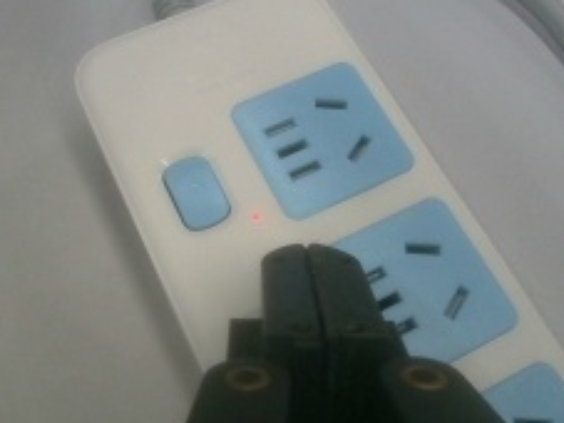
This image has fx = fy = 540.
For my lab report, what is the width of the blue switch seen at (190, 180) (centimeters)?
1.1 centimeters
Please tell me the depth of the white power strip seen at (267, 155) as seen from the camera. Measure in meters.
0.128 meters
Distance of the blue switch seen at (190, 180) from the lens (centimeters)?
12.5 centimeters
